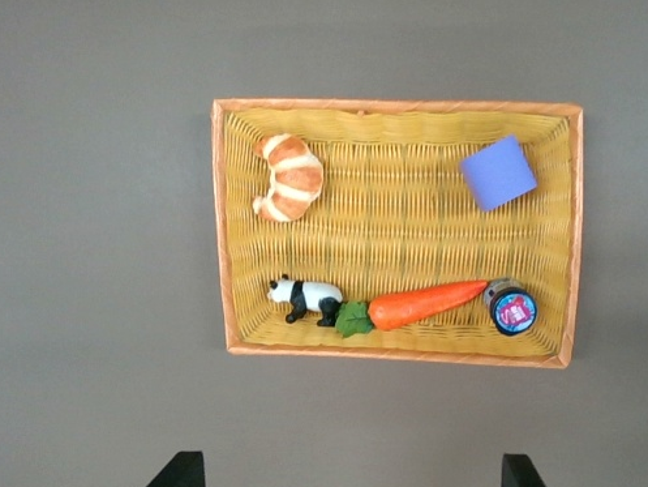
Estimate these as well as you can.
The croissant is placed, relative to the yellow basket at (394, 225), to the left in this shot.
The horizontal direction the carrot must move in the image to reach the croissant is left.
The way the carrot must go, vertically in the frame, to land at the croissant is up.
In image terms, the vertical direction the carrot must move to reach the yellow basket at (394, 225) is up.
